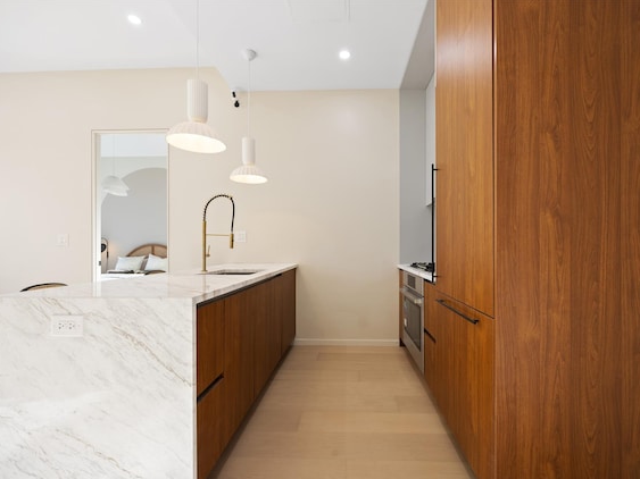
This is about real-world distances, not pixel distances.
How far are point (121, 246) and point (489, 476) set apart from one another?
6671 mm

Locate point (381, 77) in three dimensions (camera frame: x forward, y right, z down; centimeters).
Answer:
(324, 60, -157)

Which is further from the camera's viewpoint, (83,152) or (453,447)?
(83,152)

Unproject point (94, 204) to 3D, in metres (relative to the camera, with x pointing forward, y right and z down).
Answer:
(3.66, -2.34, -0.36)

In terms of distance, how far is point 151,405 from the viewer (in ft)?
3.81

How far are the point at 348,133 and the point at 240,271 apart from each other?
73.2 inches

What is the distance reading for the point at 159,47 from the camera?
3206 mm

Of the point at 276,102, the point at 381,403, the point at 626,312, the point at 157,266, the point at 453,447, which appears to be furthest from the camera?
the point at 157,266

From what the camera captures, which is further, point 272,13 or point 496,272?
point 272,13

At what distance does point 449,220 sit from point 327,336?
2.23m

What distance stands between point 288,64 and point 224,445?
2.93 metres

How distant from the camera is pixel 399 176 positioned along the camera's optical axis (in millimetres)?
3420

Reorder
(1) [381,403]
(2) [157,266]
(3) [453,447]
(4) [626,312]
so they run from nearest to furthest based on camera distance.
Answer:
(4) [626,312] < (3) [453,447] < (1) [381,403] < (2) [157,266]

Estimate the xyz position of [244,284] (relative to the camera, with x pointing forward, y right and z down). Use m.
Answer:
(1.72, -0.37, 0.23)

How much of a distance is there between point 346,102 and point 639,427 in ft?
10.7

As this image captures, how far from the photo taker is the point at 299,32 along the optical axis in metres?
2.59

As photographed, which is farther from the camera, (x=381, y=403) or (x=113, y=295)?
(x=381, y=403)

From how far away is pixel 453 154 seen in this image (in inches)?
59.9

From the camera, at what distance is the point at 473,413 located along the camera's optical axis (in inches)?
50.1

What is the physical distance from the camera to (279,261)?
3.53 meters

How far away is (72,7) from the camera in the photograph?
2692 millimetres

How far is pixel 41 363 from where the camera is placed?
1.17 meters

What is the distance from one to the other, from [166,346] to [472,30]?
5.39 ft
